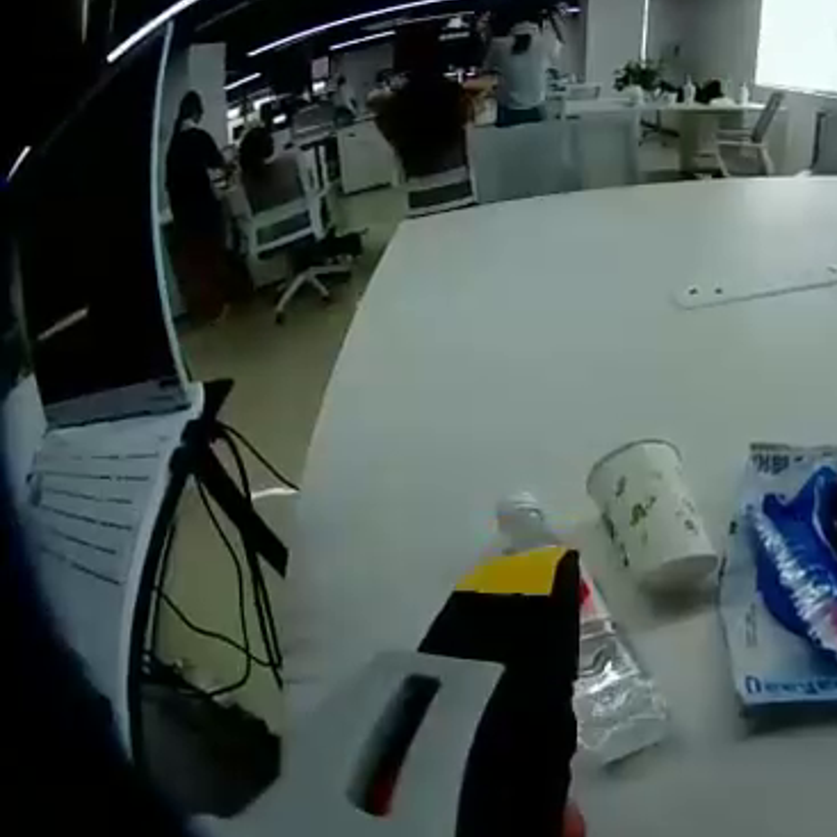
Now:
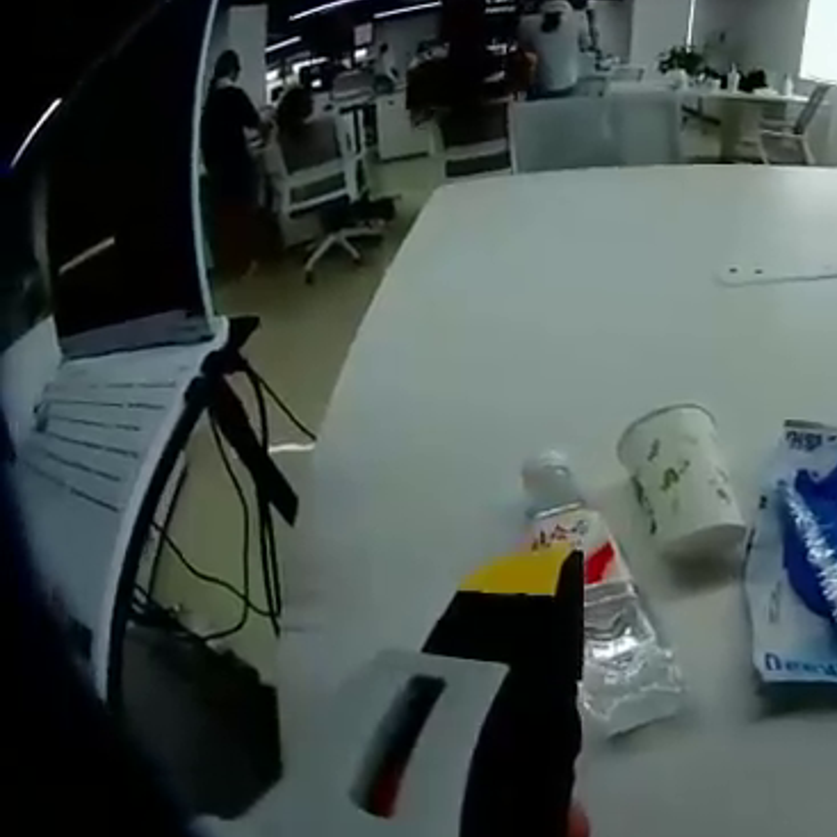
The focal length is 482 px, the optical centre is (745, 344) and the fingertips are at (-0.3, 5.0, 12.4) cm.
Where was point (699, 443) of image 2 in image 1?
[664, 477]
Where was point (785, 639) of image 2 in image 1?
[764, 661]
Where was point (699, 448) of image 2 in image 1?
[664, 482]
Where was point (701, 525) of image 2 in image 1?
[671, 557]
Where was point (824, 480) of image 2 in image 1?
[791, 501]
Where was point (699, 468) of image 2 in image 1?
[665, 502]
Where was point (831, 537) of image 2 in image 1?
[802, 557]
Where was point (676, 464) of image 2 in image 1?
[642, 500]
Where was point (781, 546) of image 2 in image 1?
[754, 569]
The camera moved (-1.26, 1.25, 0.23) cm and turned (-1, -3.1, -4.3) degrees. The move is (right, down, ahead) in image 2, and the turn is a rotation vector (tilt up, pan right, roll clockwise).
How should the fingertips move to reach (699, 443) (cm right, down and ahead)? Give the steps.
Same point in image 1: (664, 477)
Lens distortion: too large to triangulate
Depth ≈ 27.5 cm
Right of the camera ≈ -2.7 cm
Down from the camera ≈ 5.8 cm
From the fingertips = (right, down, depth) − fingertips = (-2.7, 5.8, 27.5) − (-0.3, 5.0, 12.4) = (-2.4, 0.8, 15.1) cm
If I closed now, would that point be between the fingertips? no
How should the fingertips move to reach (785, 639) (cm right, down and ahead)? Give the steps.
Same point in image 1: (764, 661)
Lens distortion: too large to triangulate
Depth ≈ 22.3 cm
Right of the camera ≈ 2.2 cm
Down from the camera ≈ 15.9 cm
From the fingertips = (right, down, depth) − fingertips = (2.2, 15.9, 22.3) − (-0.3, 5.0, 12.4) = (2.5, 10.9, 9.9) cm
If I closed now, would that point be between the fingertips? no
